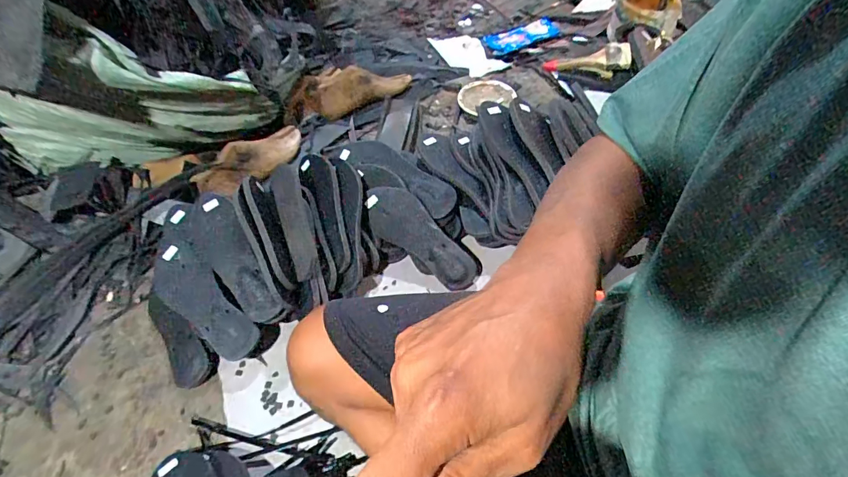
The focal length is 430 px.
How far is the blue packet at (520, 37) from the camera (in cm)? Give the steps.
Edge pixels: (486, 47), (558, 25)
Physical size ≈ 20.7 cm
Size in pixels = √((558 - 486)² + (47 - 25)²) = 75 px
Depth = focal length · physical size / size in pixels = 430 · 20.7 / 75 = 118.7 cm
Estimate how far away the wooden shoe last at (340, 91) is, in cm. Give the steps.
Edge pixels: (284, 117), (412, 77)
Physical size ≈ 31.6 cm
Size in pixels = √((412 - 284)² + (117 - 77)²) = 134 px
Depth = focal length · physical size / size in pixels = 430 · 31.6 / 134 = 101.4 cm
